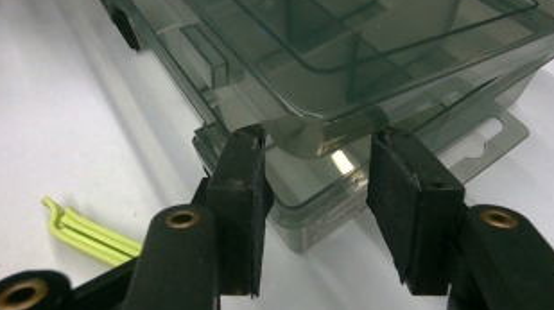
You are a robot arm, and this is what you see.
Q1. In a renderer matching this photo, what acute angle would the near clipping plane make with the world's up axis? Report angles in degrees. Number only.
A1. 57

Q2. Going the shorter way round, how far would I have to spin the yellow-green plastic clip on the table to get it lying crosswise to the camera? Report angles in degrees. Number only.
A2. 27

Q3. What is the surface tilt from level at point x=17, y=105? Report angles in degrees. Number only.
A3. 0

